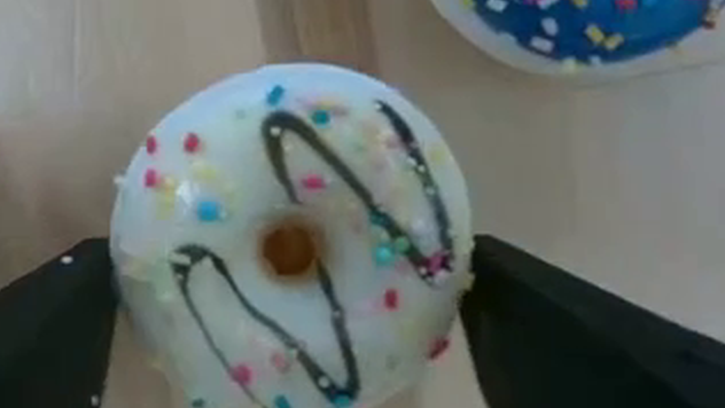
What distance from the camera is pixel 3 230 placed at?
0.335 ft

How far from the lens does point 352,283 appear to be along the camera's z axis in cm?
9.1

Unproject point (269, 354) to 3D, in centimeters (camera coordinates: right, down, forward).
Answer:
(-1.2, 1.8, 9.1)

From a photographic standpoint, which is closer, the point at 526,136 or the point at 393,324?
the point at 393,324

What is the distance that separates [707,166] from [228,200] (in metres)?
0.078

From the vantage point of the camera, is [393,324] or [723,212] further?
[723,212]

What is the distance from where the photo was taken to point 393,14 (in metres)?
0.108

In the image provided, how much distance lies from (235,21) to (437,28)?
0.029 m

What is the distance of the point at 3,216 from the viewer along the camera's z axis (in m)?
0.102

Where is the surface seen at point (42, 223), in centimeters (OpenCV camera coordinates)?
(-4.7, 0.3, 10.3)

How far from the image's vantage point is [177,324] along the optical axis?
0.090 metres

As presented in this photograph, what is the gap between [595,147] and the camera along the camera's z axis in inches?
4.71

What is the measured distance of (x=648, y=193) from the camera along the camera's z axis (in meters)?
0.123

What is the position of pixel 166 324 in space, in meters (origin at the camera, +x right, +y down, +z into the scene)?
(-0.024, 0.015, 0.090)

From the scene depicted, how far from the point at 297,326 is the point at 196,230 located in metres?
0.017

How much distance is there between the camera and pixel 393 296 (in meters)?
0.092

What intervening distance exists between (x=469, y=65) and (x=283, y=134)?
0.124 feet

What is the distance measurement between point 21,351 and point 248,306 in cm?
2.9

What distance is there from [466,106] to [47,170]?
0.204ft

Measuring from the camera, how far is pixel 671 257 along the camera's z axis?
127 mm
